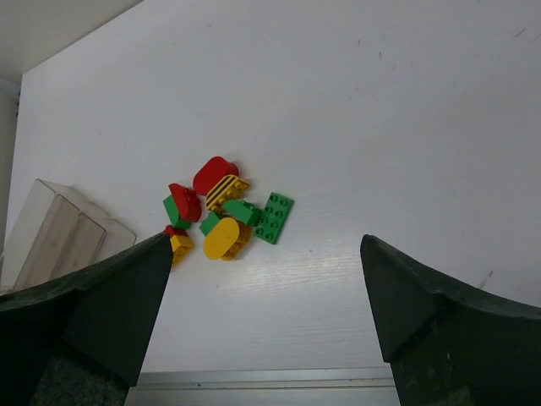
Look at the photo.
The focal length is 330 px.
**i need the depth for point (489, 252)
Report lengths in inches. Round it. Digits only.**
13

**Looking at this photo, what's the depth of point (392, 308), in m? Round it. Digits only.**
0.11

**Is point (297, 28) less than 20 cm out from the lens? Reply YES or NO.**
NO.

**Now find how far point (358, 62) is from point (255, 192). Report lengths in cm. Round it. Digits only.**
22

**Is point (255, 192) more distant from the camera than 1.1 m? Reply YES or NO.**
NO.

